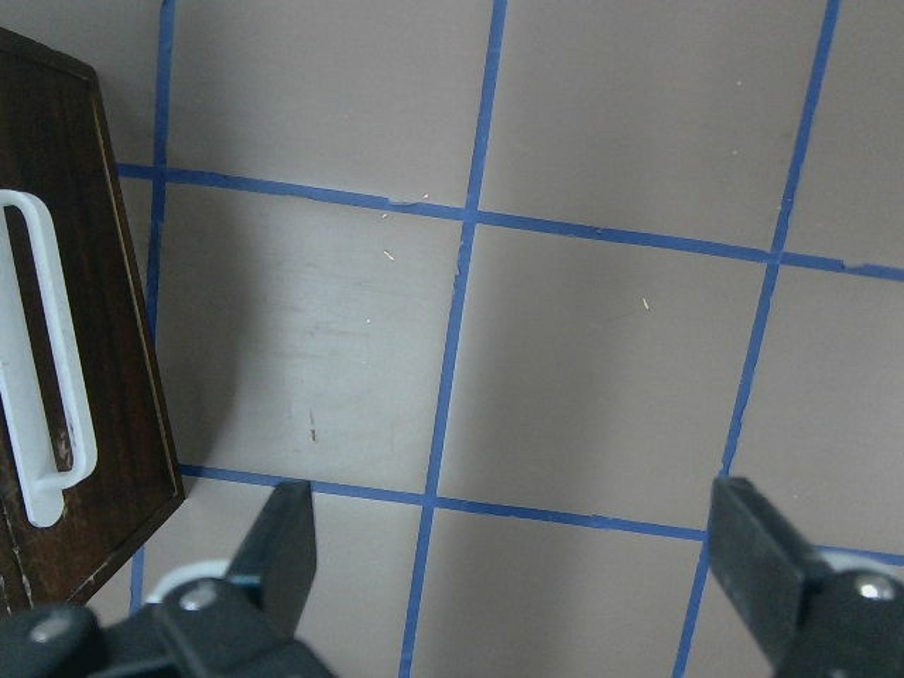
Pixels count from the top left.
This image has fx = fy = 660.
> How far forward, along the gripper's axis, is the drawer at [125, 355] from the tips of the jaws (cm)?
31.0
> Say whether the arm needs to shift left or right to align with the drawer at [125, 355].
left
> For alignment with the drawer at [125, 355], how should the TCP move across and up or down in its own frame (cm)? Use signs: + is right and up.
(-26.2, -4.0)
